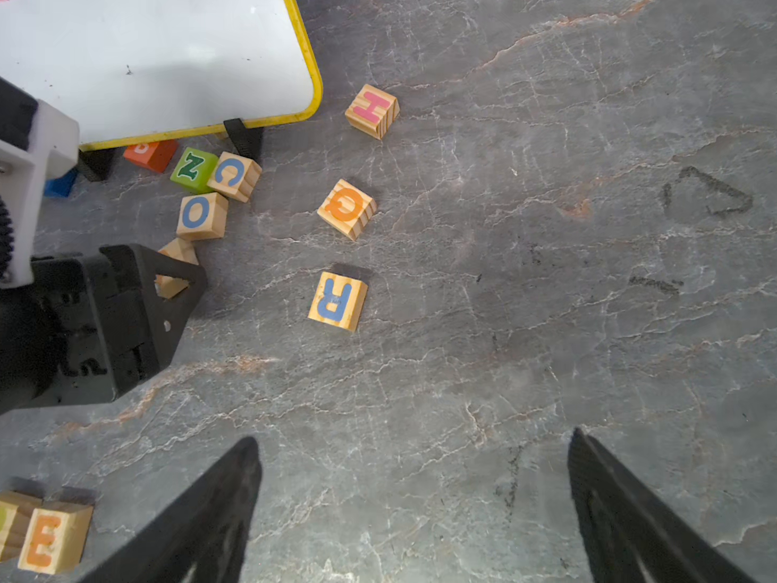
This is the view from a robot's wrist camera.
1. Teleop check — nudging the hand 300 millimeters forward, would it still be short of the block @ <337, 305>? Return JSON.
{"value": false}
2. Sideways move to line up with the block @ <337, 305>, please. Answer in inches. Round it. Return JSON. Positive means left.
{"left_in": 2}
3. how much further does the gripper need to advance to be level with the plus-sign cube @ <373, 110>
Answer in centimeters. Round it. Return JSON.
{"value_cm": 22}
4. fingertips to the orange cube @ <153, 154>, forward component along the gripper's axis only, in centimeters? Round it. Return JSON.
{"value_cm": 23}
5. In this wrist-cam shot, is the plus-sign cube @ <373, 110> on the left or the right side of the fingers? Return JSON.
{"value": "left"}
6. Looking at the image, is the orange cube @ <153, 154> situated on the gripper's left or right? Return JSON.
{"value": "left"}
